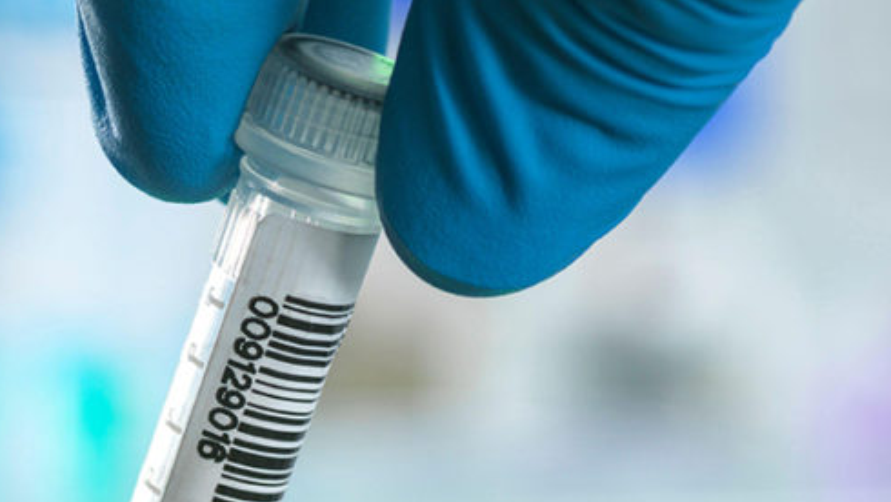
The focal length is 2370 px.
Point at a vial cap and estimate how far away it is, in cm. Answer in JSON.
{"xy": [317, 111], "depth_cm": 17.1}
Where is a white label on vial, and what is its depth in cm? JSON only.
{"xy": [244, 435], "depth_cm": 17.4}
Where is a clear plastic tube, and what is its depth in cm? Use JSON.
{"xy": [246, 370], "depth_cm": 17.3}
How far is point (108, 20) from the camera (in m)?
0.177
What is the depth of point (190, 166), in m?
0.181
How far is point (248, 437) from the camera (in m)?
0.174
